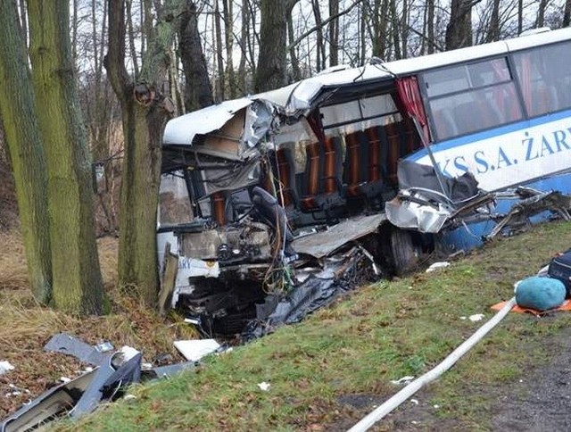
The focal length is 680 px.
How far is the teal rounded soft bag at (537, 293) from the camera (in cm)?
490.6
